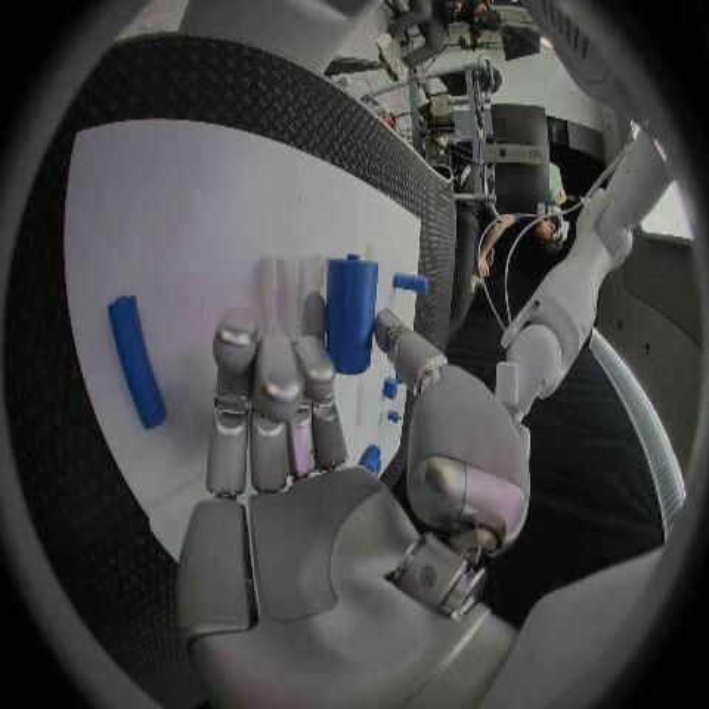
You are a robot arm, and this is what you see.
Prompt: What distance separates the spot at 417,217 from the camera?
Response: roughly 282 millimetres

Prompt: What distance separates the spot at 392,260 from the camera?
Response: roughly 235 millimetres

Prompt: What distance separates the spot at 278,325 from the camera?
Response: roughly 132 millimetres

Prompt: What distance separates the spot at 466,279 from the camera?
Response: roughly 1191 millimetres

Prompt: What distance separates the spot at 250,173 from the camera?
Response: roughly 92 millimetres

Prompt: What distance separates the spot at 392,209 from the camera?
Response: roughly 218 millimetres

